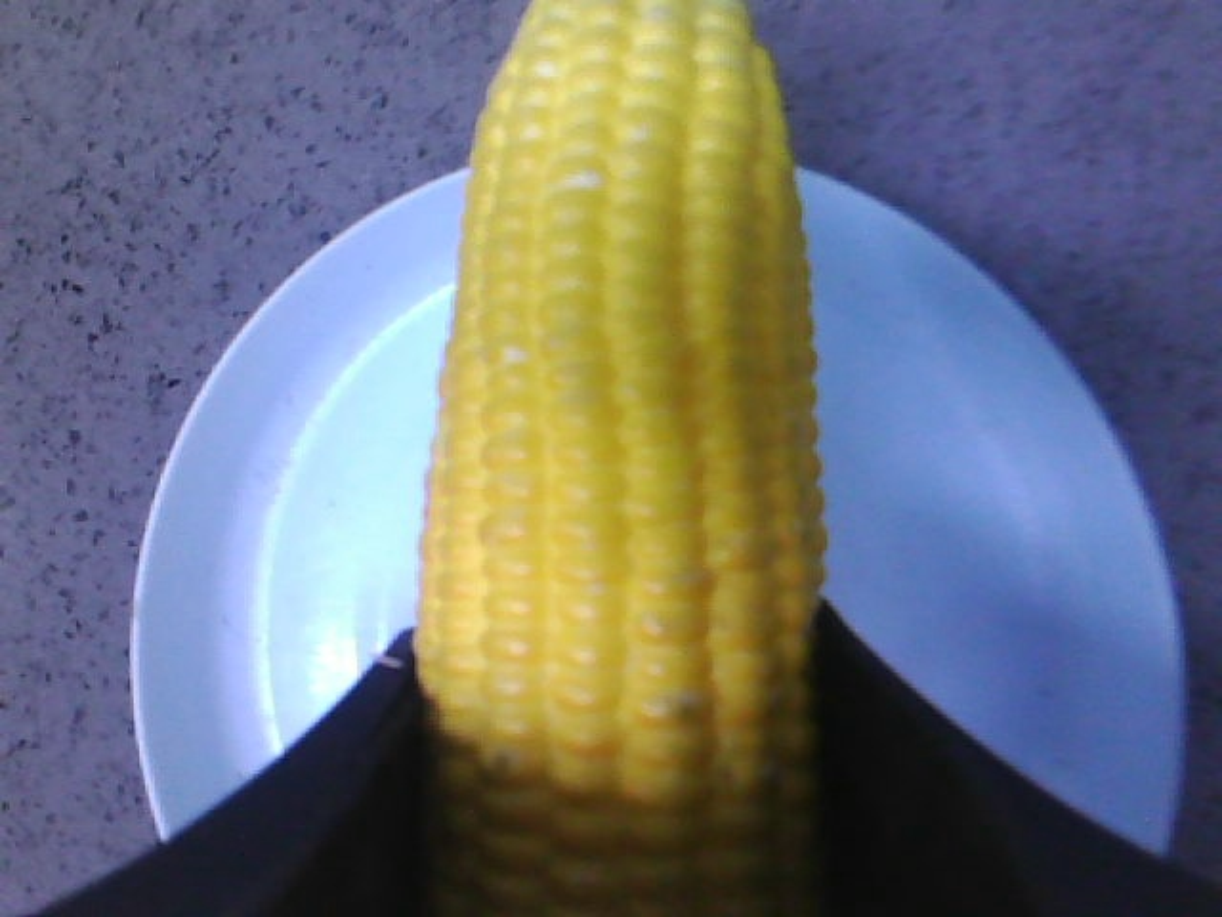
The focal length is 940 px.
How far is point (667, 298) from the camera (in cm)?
9.1
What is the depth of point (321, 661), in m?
0.189
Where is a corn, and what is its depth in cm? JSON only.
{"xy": [621, 549], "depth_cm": 8.6}
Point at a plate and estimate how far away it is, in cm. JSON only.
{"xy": [995, 554], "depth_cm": 16.9}
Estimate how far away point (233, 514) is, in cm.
18.8
